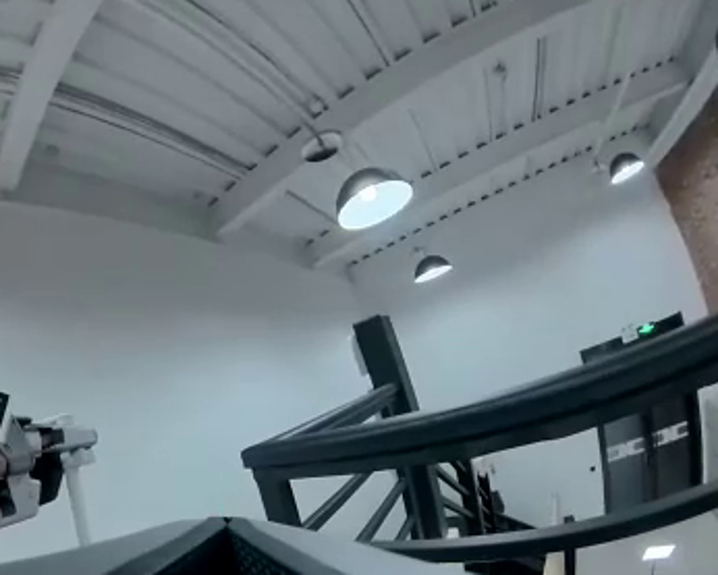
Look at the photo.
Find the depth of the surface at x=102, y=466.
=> 3.6 feet
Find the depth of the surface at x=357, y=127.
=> 7.9 feet
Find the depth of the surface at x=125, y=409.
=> 4.5 feet
